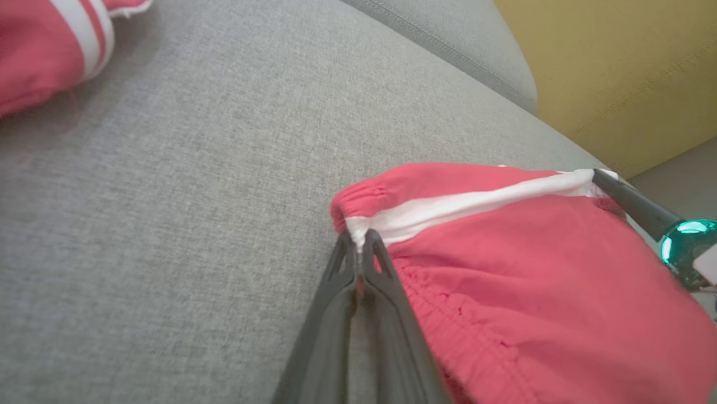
i need the depth for point column 294, row 294
Measure in cm. Answer in JSON. Answer: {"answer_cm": 10.2}
i need the depth for point column 169, row 236
Measure in cm. Answer in JSON. Answer: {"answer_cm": 9.1}
i need the depth for point column 144, row 317
Measure in cm. Answer in JSON. Answer: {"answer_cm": 8.0}
i need the depth for point column 304, row 264
Measure in cm. Answer in JSON. Answer: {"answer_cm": 10.8}
i need the depth for point column 396, row 202
Measure in cm. Answer in JSON. Answer: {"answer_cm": 13.5}
